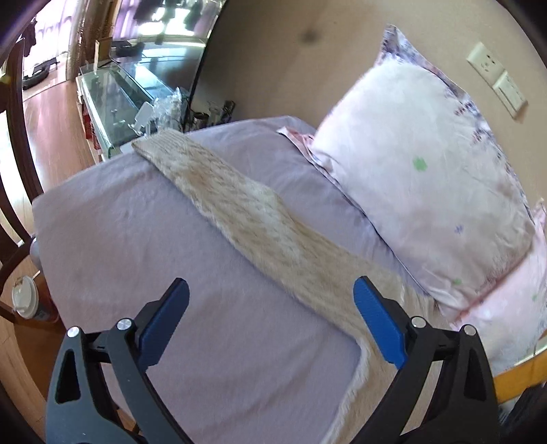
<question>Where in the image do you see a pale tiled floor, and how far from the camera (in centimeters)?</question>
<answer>I don't see the pale tiled floor anywhere in the frame.</answer>
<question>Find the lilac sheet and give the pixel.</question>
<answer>(137, 239)</answer>
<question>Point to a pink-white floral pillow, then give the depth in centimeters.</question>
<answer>(427, 177), 27.6 centimeters</answer>
